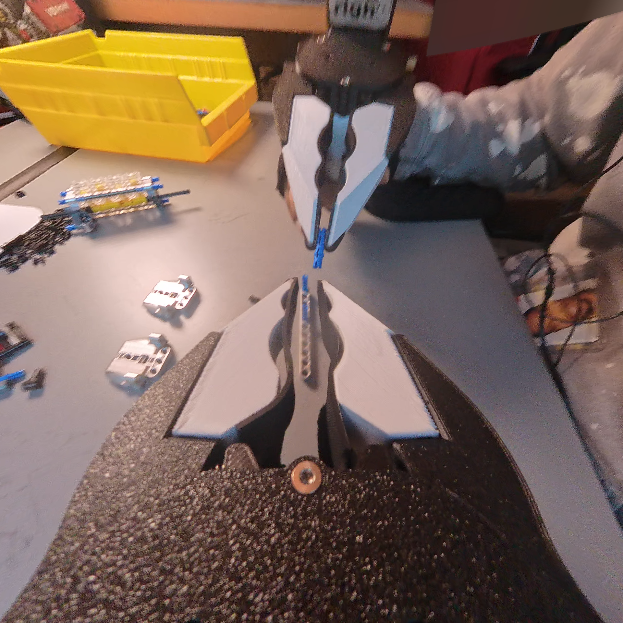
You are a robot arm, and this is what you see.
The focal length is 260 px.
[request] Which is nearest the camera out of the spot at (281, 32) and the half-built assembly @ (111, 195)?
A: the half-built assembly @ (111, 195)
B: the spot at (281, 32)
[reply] A: the half-built assembly @ (111, 195)
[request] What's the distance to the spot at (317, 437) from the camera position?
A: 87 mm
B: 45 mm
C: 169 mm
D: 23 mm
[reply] C: 169 mm
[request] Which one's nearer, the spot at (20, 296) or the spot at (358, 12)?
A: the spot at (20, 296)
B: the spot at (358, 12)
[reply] B: the spot at (358, 12)
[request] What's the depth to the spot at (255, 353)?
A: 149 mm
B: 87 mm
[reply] B: 87 mm
